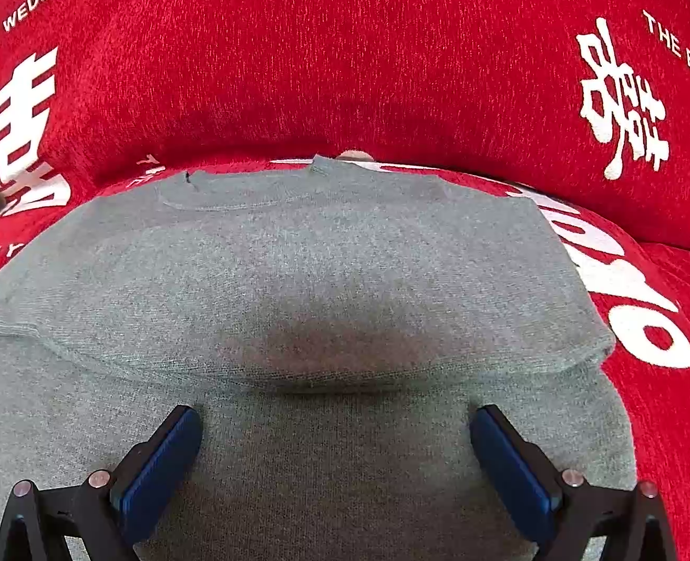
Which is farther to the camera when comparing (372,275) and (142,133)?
(142,133)

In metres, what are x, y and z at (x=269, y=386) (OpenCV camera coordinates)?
(-0.028, 0.039, 0.113)

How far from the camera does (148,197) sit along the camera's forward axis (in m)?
0.246

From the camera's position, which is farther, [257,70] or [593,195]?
[593,195]

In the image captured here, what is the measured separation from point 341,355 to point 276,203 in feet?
0.457

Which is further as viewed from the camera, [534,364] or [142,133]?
[142,133]

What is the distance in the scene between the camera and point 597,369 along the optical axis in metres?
0.111

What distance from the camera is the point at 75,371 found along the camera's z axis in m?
0.111

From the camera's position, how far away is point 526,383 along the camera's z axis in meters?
0.115

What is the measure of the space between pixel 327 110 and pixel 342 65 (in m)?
0.047

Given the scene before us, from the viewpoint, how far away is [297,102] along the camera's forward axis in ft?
0.875

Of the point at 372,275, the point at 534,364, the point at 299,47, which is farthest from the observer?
the point at 299,47

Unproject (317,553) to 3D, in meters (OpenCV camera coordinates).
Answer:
(-0.008, 0.079, 0.070)

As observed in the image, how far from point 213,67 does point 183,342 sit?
262 mm

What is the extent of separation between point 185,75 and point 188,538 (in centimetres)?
34.9

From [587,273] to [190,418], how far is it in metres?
0.257

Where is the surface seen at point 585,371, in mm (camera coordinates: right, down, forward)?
(110, 37, 113)

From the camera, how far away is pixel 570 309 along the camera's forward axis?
0.134 meters

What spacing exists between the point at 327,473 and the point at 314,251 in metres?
0.117

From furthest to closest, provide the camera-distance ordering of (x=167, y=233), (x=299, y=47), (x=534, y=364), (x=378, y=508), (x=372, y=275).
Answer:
(x=299, y=47) → (x=167, y=233) → (x=372, y=275) → (x=534, y=364) → (x=378, y=508)

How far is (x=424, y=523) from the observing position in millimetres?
77

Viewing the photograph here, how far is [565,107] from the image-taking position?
9.12 inches

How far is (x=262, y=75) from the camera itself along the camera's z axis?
9.78 inches
